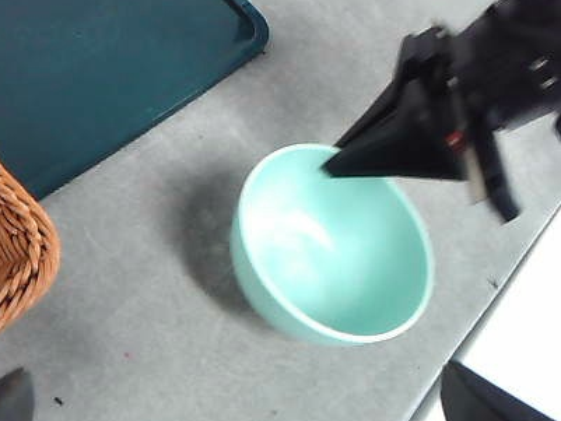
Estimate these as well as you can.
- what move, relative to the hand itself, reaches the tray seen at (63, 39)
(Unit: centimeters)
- 12.0 cm left, 4.1 cm up, 34.3 cm forward
